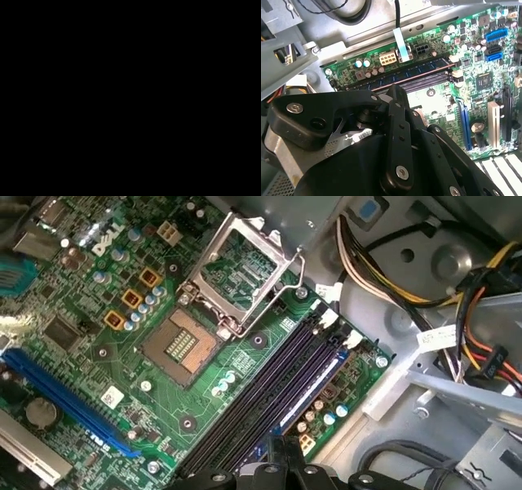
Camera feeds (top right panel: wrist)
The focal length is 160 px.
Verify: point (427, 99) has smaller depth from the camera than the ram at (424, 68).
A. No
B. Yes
A
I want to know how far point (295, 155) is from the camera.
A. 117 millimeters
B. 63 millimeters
B
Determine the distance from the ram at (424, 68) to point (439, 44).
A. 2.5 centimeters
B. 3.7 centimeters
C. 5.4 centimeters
B
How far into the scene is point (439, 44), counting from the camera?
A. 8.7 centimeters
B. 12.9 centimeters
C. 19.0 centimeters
C
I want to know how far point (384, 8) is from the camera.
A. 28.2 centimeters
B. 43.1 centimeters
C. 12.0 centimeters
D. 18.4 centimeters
D
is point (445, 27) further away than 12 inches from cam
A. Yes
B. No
B
